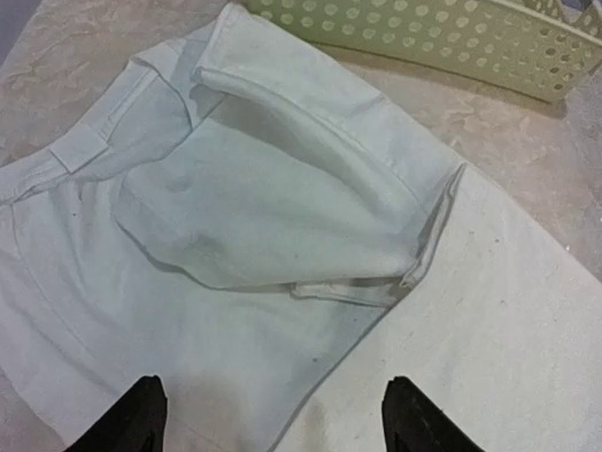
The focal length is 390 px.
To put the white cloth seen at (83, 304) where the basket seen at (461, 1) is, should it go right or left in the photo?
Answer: Right
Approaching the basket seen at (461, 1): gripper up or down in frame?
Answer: Up
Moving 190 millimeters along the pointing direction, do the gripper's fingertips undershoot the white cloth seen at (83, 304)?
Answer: Nope
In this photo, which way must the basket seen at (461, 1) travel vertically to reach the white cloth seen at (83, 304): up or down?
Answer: Down
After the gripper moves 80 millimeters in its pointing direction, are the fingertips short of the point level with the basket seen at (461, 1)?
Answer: Yep
